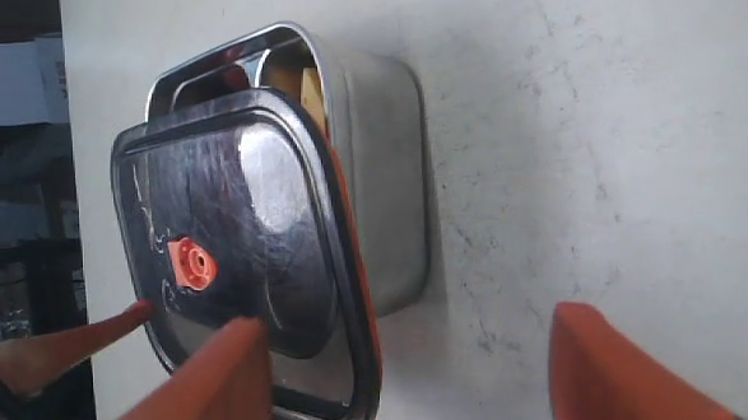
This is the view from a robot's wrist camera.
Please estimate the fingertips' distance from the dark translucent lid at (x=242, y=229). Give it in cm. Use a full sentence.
The gap from the gripper tips to the dark translucent lid at (x=242, y=229) is around 16.1 centimeters.
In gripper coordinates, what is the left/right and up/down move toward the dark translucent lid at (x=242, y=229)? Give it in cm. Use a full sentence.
In the tool frame, pointing the fingers straight at the dark translucent lid at (x=242, y=229) calls for a shift of 6.8 centimeters left and 3.4 centimeters down.
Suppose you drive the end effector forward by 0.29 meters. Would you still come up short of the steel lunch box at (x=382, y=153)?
no
